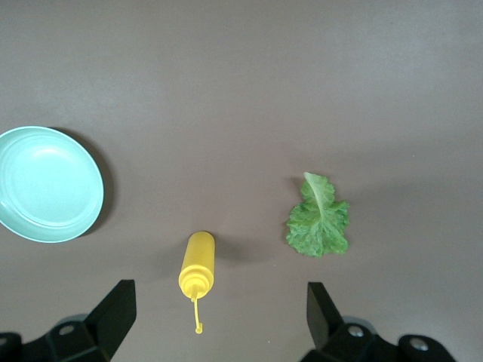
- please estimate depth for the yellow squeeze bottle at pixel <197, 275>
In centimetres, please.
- 38.7 centimetres
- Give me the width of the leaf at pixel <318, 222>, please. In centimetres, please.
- 10.3 centimetres
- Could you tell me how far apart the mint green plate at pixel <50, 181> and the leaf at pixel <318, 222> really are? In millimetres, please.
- 464 millimetres
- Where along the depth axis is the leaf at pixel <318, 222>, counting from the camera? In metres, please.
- 0.504 metres
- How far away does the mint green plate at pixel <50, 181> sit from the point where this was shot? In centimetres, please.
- 49.5 centimetres
